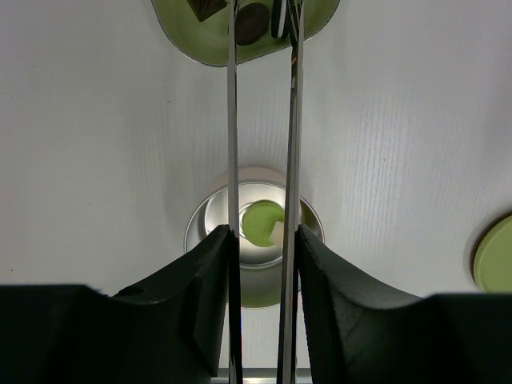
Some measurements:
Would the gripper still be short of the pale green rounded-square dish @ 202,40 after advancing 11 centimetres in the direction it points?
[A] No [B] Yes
B

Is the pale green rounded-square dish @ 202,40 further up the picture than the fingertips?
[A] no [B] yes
B

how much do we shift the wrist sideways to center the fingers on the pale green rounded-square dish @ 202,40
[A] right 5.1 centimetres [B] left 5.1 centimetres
B

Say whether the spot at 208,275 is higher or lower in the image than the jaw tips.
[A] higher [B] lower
B

